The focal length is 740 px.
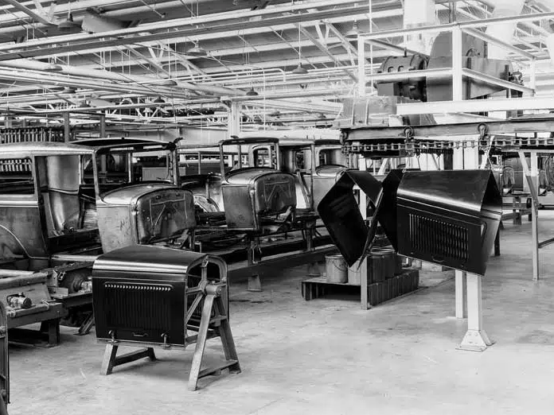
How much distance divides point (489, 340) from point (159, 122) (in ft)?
82.4

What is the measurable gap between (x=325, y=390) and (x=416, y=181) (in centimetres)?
197

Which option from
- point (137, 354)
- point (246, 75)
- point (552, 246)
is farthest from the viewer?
point (246, 75)

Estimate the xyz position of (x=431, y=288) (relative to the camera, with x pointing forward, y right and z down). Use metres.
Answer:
(9.78, 2.06, 1.09)

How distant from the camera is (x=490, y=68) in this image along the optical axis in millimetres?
7645

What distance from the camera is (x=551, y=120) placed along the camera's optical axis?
5.89m

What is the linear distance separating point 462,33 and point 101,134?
9456 mm

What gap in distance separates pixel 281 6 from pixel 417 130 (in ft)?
17.6

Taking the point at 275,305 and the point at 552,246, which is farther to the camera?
the point at 552,246

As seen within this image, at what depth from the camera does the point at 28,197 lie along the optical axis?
7.56m

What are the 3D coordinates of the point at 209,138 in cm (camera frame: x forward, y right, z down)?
(3193, -286, -294)

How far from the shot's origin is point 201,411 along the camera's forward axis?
16.1 ft

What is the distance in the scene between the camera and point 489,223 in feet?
19.9

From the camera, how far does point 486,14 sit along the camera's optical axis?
1477cm

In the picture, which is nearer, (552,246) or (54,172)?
(54,172)

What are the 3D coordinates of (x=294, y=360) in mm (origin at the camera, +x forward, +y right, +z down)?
(6204, 145, 1280)

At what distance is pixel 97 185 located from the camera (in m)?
7.82

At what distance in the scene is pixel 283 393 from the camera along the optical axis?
208 inches

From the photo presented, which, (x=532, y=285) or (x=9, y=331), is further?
(x=532, y=285)

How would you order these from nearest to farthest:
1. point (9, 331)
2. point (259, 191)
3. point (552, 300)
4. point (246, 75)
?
point (9, 331) < point (552, 300) < point (259, 191) < point (246, 75)

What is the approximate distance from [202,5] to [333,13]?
265 cm

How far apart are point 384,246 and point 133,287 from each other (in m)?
5.86

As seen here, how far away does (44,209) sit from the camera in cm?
768
